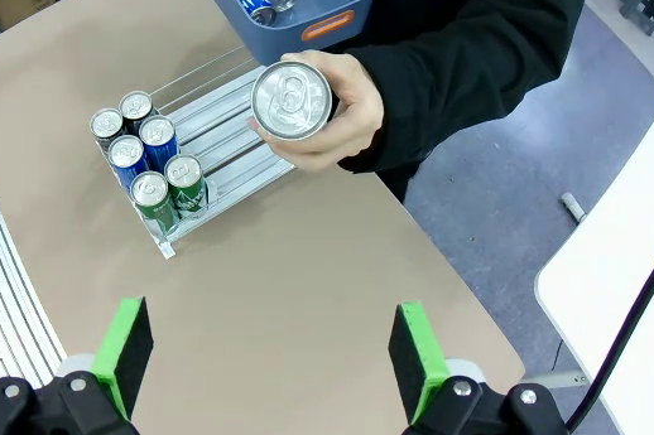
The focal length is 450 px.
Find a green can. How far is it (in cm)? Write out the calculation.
Position in the image: (150, 196)
Endpoints: (140, 210), (169, 195)
Span in pixels = √((169 - 140)² + (210 - 195)²) = 33 px
True span ≈ 4.5 cm
Depth = focal length · true span / span in pixels = 450 · 4.5 / 33 = 61.4 cm
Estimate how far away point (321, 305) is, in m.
0.680
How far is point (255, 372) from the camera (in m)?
0.635
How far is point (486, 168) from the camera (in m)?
1.835
